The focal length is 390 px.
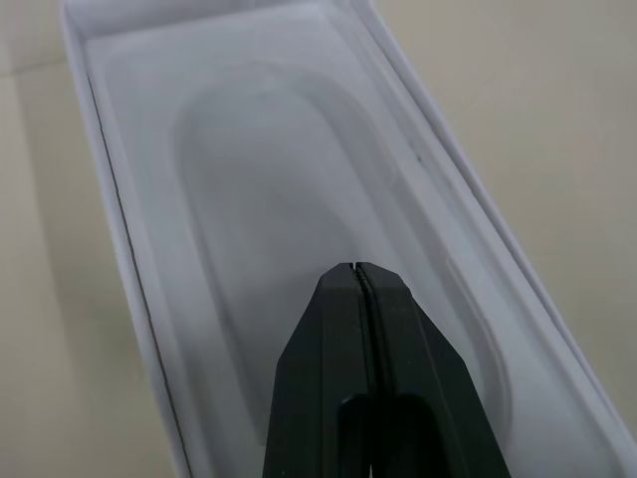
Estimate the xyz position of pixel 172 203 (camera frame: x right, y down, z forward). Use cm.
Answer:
(-4.0, -1.0, 10.7)

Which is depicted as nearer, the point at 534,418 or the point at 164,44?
the point at 534,418

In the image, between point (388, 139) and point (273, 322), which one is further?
point (388, 139)

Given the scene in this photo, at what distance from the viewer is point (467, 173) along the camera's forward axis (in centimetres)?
11.7

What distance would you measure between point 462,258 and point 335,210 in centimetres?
3.7

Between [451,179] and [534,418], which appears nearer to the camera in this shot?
[534,418]

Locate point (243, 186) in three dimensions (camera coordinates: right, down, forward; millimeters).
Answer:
(-22, -16, 112)

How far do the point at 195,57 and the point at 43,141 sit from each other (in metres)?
0.054

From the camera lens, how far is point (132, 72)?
0.124 m

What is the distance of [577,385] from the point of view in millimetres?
93

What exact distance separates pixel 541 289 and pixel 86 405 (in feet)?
0.388

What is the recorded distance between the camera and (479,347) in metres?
0.096

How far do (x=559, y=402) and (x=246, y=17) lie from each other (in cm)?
15.0

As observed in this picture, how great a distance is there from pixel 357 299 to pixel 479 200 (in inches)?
2.34

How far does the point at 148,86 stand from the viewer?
122mm

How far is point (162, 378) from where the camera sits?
8.8cm

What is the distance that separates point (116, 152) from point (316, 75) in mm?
67

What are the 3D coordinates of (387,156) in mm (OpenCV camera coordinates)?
(21, -26, 118)

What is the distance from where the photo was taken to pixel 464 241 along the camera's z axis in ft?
0.350

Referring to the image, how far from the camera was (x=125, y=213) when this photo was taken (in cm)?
10.6

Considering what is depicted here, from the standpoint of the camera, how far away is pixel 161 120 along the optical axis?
0.118m
